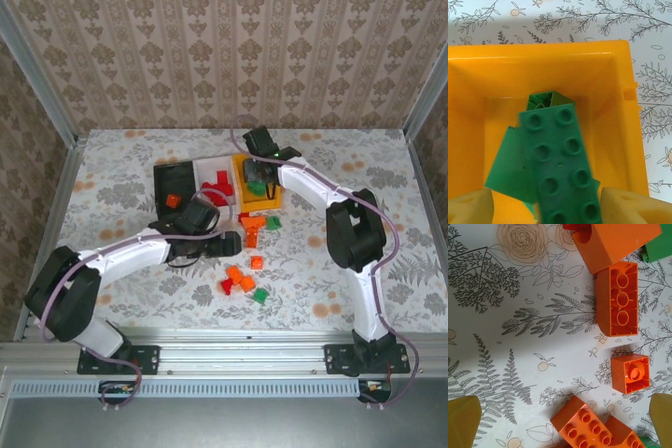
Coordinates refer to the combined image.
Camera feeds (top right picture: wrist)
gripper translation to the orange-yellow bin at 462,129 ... left 5.7 cm, up 0.5 cm, forward 5.6 cm
